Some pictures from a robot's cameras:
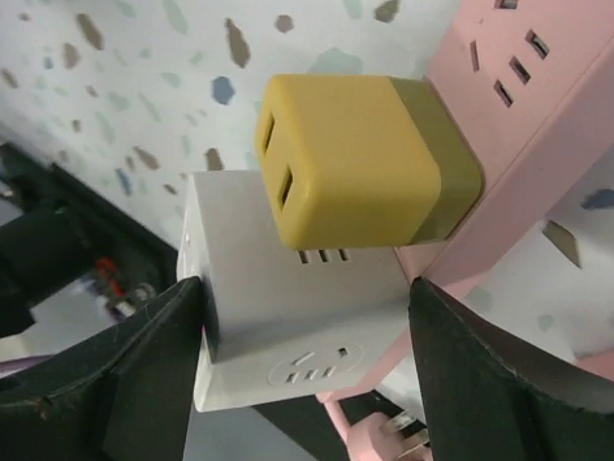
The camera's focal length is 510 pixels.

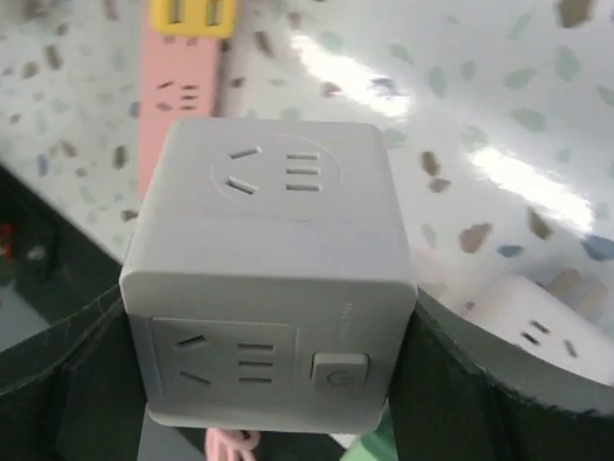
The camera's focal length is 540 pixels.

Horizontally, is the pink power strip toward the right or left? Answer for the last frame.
Left
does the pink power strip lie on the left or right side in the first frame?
Right
